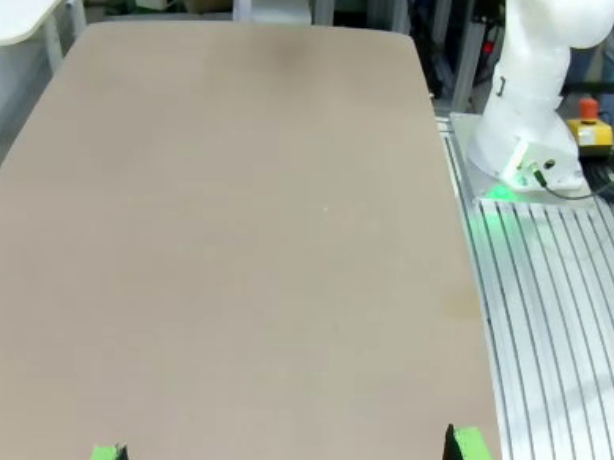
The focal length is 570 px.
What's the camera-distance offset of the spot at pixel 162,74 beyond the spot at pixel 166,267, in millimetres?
About 265 millimetres
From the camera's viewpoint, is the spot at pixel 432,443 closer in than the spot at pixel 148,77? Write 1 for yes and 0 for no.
1
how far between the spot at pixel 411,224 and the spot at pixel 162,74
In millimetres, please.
About 464 millimetres
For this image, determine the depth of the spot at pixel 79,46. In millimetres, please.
About 930 millimetres
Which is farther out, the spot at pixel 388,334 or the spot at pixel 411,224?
The spot at pixel 411,224
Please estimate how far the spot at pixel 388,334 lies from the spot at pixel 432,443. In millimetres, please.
About 122 millimetres
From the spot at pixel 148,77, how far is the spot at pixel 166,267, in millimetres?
About 395 millimetres
